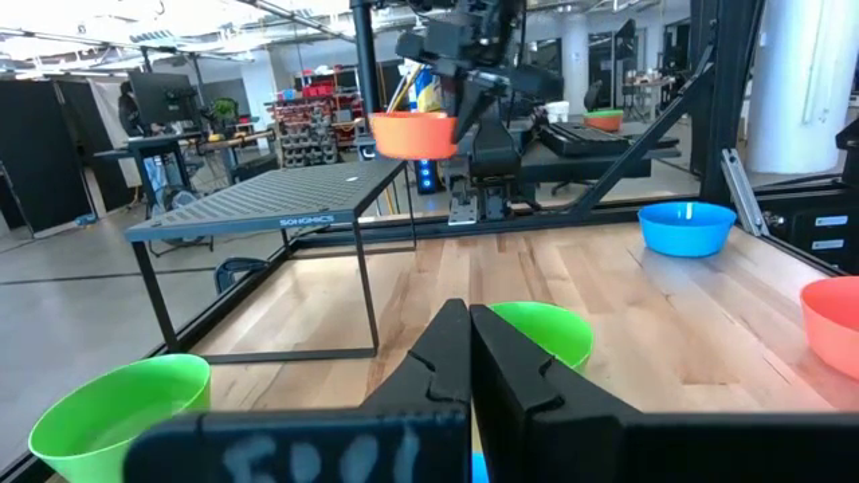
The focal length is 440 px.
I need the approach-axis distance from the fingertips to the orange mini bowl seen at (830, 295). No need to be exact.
About 227 mm.

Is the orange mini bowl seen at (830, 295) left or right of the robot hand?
Right.

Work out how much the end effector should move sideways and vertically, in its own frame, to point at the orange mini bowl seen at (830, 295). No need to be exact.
319 mm right and 106 mm down.

